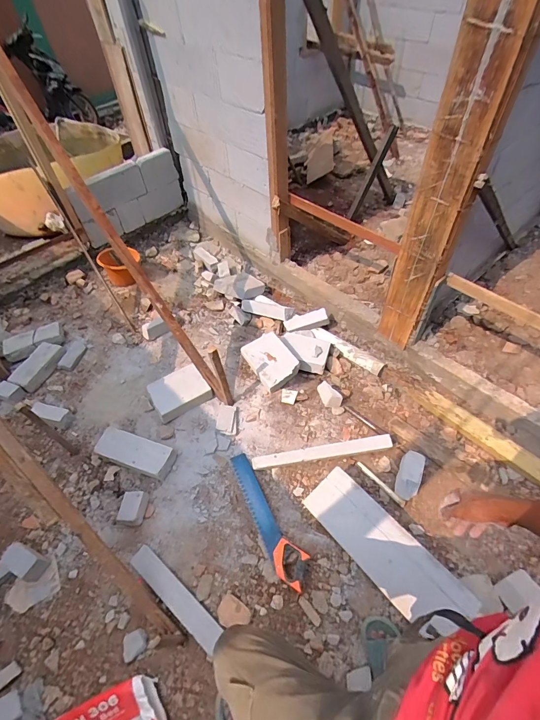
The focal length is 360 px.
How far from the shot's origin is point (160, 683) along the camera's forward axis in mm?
1117

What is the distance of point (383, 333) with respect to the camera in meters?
1.850

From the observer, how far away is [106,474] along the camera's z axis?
1.544 metres

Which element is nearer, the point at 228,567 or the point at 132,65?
the point at 228,567

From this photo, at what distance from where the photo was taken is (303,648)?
3.776ft

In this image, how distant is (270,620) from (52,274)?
2.323m

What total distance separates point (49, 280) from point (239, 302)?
4.044 ft

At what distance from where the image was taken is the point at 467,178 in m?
1.191

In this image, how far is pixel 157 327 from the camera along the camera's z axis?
1974mm

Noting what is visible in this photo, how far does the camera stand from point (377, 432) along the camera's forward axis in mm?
1644

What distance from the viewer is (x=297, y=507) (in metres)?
1.439

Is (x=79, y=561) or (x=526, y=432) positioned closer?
(x=79, y=561)

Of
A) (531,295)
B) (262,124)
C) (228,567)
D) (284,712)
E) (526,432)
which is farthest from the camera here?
(531,295)

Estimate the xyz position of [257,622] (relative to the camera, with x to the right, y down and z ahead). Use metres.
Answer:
(-0.041, 0.867, 1.197)

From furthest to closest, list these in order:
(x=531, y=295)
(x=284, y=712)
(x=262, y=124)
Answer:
(x=531, y=295), (x=262, y=124), (x=284, y=712)

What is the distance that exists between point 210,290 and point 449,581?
6.356ft

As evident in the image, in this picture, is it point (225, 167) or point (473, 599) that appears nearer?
point (473, 599)

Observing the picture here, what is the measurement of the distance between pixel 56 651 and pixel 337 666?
906 millimetres

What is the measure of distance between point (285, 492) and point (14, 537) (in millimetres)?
1058

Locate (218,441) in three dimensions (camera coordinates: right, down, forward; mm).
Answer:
(-229, 358, 1600)

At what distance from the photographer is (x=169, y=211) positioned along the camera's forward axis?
105.60 inches

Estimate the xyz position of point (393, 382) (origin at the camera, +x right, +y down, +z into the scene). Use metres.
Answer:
(0.615, 0.114, 1.806)

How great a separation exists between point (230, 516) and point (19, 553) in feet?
2.453
